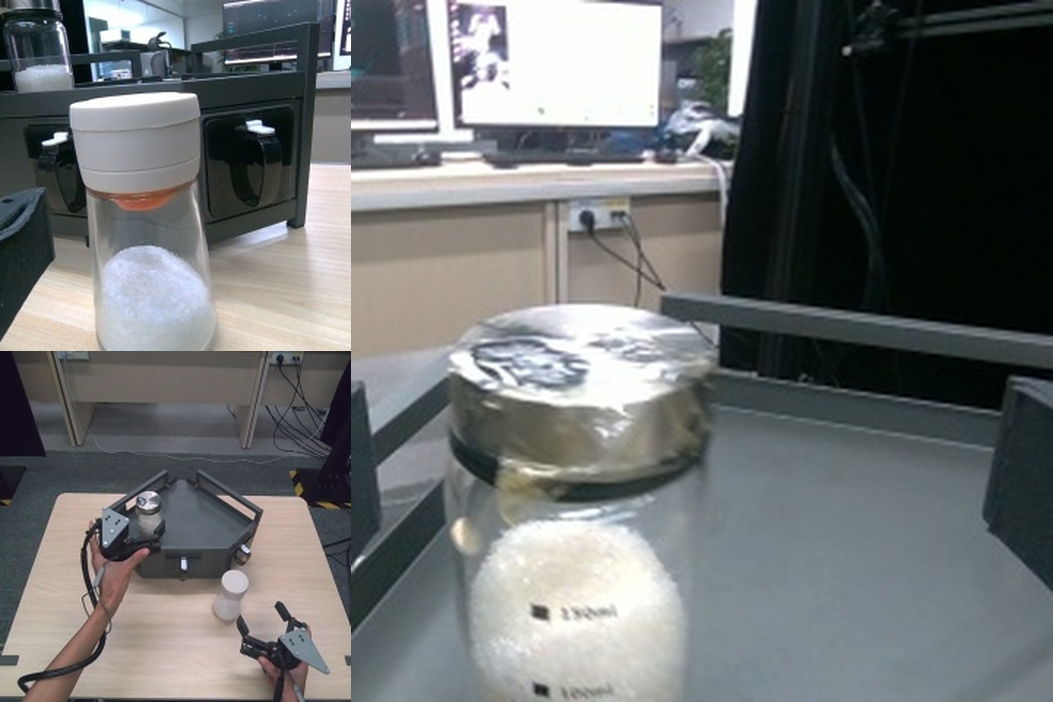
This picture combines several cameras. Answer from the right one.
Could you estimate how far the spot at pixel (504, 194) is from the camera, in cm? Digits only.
152.7
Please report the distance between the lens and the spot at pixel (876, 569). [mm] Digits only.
246
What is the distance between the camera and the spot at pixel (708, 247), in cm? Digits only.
193.1
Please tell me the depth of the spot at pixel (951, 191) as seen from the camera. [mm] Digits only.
1269
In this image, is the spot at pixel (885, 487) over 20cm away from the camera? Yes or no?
yes
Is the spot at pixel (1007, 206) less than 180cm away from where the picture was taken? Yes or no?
yes
